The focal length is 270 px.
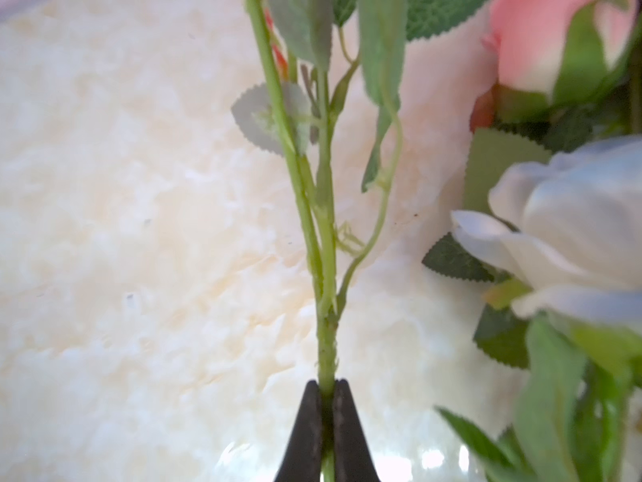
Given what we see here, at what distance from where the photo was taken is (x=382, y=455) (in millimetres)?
146

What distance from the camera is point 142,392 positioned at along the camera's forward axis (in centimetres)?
17.3

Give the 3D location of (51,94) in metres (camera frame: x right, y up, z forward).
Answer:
(-0.192, 0.097, 0.194)

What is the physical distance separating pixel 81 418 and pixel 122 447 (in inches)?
1.38

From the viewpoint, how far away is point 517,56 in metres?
0.109

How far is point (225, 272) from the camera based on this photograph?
0.166 metres

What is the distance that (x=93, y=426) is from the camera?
0.179 metres

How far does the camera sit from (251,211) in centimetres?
16.5

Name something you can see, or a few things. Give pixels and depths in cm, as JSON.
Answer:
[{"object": "pink bud", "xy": [533, 41], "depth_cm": 10.4}]

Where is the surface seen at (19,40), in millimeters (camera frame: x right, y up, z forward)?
(-222, 138, 202)

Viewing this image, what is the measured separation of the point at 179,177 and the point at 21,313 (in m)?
0.149

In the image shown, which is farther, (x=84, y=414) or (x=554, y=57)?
(x=84, y=414)

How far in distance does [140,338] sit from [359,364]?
0.461 ft

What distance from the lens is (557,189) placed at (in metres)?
0.060

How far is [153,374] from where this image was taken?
0.565 feet

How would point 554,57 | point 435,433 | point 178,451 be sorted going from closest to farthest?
point 554,57 < point 435,433 < point 178,451

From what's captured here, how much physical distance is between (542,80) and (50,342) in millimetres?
311

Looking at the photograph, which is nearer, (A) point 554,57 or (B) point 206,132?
(A) point 554,57
